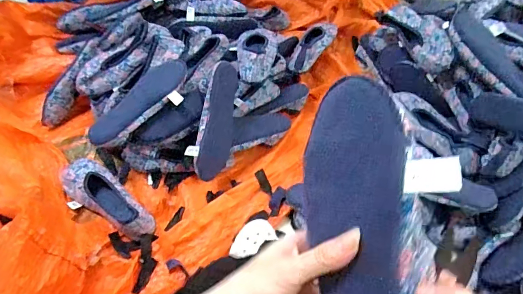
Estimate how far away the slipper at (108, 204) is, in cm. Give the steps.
Opposite edges: (64, 168), (155, 229)
Physical span across the line of sight ≈ 24.2 cm
Span in the image = sqrt((155 - 64)^2 + (229 - 168)^2) = 110 px
Focal length ≈ 390 px
Distance = focal length * physical span / span in the image = 390 * 24.2 / 110 = 85.8 cm
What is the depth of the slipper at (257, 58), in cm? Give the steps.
Opposite edges: (257, 28), (257, 82)
Physical span across the line of sight ≈ 13.8 cm
Span in the image = 82 - 28 = 54 px
Distance = focal length * physical span / span in the image = 390 * 13.8 / 54 = 99.7 cm
